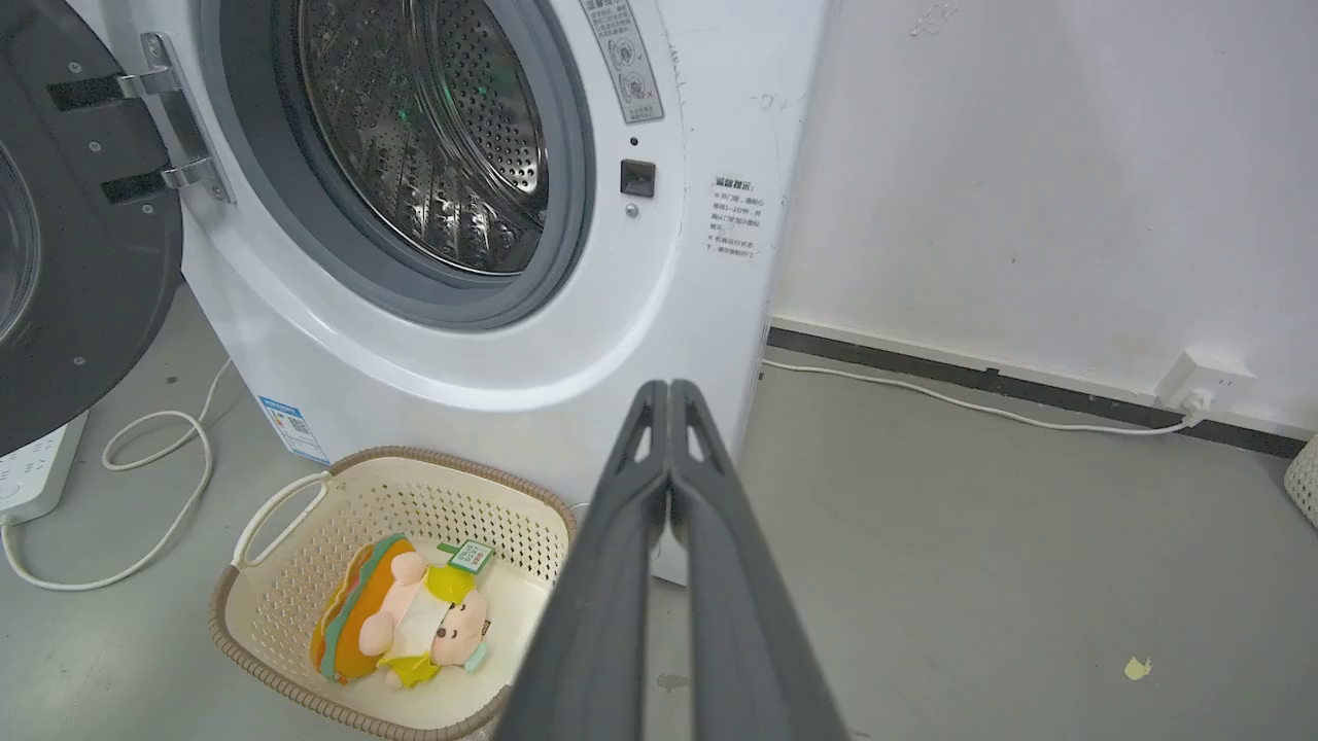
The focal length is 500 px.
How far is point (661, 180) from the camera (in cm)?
31.8
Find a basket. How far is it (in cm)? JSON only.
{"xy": [414, 492], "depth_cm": 58.2}
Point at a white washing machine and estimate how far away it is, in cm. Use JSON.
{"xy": [478, 176], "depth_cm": 44.8}
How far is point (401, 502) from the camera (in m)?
0.59
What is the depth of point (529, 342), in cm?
44.2
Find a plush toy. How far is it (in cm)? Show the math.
Position in the image: (405, 624)
Edges: (336, 591), (475, 668)
Size in pixels = √((475 − 336)² + (668 − 591)²) = 159 px
Actual size ≈ 15.8 cm
Depth = focal length × actual size / size in pixels = 500 × 15.8 / 159 = 49.7 cm
